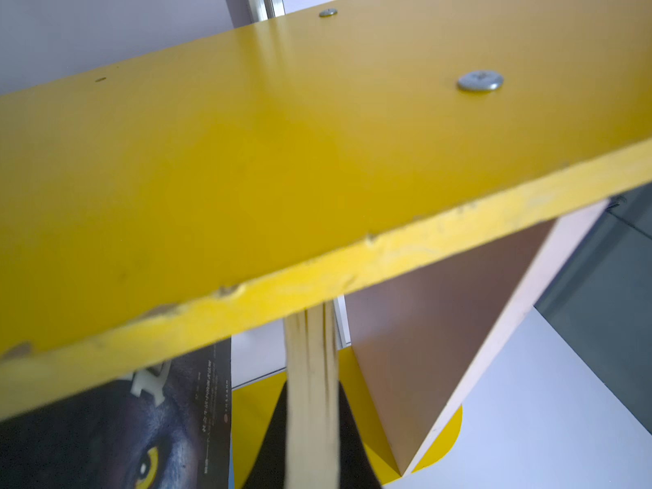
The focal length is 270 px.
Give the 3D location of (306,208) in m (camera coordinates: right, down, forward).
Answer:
(-0.004, -0.006, 0.050)

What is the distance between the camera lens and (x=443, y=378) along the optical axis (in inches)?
5.68

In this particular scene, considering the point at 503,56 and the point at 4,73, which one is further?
the point at 4,73

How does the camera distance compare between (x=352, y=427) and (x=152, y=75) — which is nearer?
(x=352, y=427)

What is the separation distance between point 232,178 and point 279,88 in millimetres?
47

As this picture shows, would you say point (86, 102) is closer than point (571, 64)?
No

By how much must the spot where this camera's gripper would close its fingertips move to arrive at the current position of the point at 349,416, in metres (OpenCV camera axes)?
(0.010, -0.005, -0.019)

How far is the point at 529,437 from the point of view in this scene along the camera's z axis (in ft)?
2.067

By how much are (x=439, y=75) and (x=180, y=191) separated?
7.3 cm

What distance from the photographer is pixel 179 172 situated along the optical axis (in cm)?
6.5

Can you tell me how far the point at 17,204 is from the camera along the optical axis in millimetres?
68

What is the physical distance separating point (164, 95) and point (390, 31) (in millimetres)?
94

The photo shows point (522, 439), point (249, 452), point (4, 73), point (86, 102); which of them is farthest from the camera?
point (522, 439)

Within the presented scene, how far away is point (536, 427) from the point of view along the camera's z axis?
25.16 inches

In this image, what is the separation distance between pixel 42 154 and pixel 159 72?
7.1cm

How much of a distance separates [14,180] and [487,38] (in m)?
0.148

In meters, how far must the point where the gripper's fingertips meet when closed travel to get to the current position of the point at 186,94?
0.115

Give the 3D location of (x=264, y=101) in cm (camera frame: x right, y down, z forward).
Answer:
(-2.0, -4.2, 8.6)

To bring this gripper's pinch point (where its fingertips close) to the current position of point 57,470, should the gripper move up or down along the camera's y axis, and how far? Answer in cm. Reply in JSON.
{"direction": "down", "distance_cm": 2.1}

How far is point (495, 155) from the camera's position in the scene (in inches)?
2.02

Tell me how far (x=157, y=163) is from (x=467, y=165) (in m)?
0.073

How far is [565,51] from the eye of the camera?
0.237 feet

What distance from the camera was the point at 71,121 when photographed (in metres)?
0.104

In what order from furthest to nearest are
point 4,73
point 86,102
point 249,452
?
point 249,452 → point 4,73 → point 86,102

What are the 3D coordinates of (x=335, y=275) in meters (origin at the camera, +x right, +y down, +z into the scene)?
(0.001, 0.005, 0.046)

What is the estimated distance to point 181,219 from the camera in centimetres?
5.4

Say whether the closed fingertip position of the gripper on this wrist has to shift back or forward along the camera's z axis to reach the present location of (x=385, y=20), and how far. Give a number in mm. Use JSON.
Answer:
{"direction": "forward", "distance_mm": 26}
